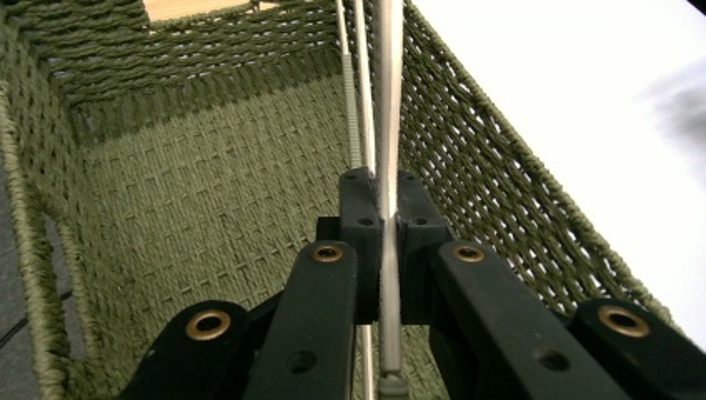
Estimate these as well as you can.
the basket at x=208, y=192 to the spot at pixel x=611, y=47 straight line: 559 millimeters
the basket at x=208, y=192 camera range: 292 millimeters
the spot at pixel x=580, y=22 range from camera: 511 millimeters
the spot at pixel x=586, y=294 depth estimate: 217 millimeters
